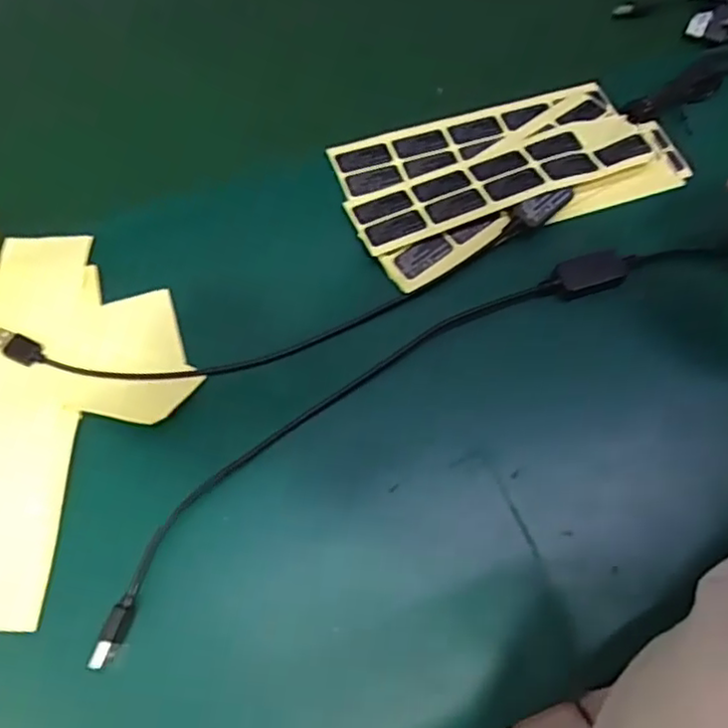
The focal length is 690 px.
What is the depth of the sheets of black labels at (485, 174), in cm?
45.4
